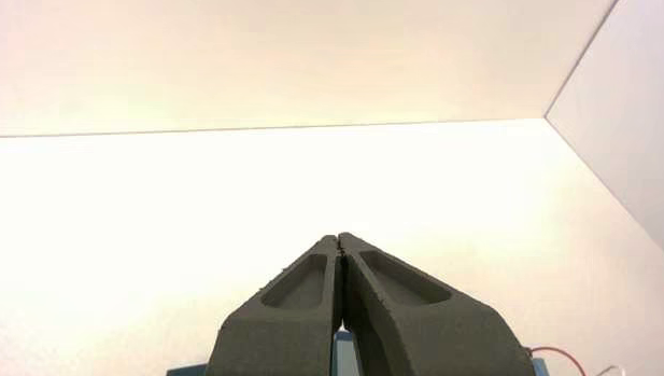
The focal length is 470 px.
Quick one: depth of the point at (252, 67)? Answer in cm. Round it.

roughly 68 cm

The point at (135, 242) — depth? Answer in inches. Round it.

roughly 22 in

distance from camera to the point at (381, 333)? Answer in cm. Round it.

roughly 9 cm

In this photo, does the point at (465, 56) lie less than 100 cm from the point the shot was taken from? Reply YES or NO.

YES

